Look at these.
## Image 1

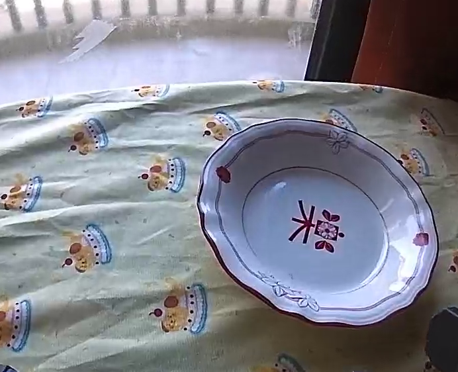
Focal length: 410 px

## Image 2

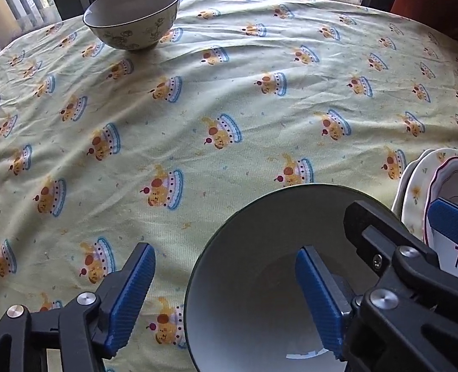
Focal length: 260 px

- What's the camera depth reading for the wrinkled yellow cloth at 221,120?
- The z-distance from the camera to the wrinkled yellow cloth at 221,120 is 25.3 cm.
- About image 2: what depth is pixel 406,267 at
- The estimated depth of pixel 406,267 from the camera is 6.4 cm.
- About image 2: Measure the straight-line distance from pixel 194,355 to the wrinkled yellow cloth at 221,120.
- The distance from pixel 194,355 to the wrinkled yellow cloth at 221,120 is 20.8 cm.
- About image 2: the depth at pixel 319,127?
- The picture puts pixel 319,127 at a depth of 25.1 cm.
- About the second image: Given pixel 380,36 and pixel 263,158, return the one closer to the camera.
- For pixel 380,36 versus pixel 263,158, closer to the camera is pixel 263,158.
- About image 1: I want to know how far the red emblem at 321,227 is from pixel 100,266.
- The distance separating the red emblem at 321,227 and pixel 100,266 is roughly 16.2 cm.
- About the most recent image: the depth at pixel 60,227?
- Looking through the camera, pixel 60,227 is about 20.5 cm away.
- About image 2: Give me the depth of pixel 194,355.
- Looking through the camera, pixel 194,355 is about 10.1 cm away.
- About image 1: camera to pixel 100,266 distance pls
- From where the picture was taken, pixel 100,266 is about 26.5 cm away.
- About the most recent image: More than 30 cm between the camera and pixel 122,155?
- No
